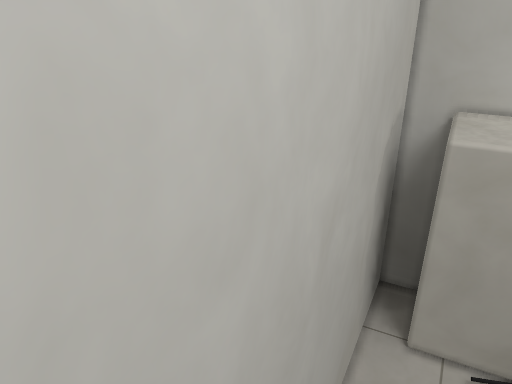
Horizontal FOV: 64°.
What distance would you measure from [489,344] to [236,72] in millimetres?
1655

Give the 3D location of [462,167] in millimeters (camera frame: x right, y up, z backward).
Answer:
(700, 83, -1376)

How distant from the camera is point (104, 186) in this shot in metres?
0.290

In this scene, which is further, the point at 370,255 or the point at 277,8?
the point at 370,255

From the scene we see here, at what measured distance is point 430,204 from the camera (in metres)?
1.902

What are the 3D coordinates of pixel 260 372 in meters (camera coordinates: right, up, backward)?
(0.008, -0.302, -0.680)

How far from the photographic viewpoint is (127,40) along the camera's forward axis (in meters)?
0.284

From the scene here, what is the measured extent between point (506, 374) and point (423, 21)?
1440 millimetres

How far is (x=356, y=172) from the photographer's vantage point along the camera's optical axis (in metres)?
1.094

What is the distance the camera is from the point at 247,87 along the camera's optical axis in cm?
45.4

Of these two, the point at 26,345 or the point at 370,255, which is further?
the point at 370,255

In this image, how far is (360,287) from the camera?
1.581 m

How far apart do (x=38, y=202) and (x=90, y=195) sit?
3.9 centimetres

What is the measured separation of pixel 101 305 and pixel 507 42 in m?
1.742

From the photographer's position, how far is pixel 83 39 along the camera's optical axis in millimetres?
252

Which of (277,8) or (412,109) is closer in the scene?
(277,8)

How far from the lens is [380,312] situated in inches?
77.81

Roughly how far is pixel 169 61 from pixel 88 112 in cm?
9.1

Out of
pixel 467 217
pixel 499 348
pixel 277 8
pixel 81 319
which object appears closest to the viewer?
pixel 81 319

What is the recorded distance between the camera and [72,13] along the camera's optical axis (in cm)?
24.2

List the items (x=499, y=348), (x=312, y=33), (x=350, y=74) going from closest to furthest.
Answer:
(x=312, y=33), (x=350, y=74), (x=499, y=348)

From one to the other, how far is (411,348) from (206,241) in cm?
164.9

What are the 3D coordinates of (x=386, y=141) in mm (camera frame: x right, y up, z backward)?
(477, 185, -1483)
